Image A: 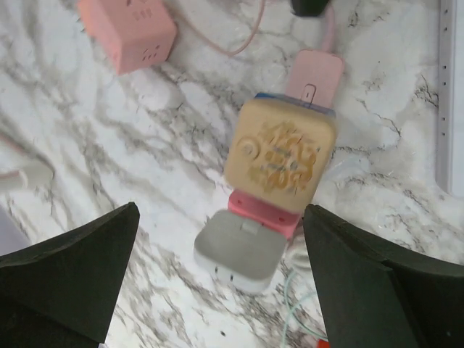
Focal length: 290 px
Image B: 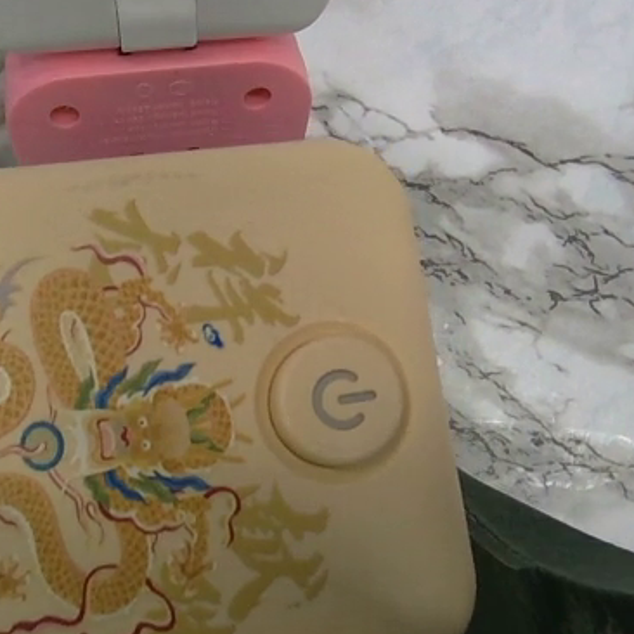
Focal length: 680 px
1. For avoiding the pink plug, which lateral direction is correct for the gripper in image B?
right
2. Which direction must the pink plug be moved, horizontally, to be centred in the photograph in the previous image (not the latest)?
right
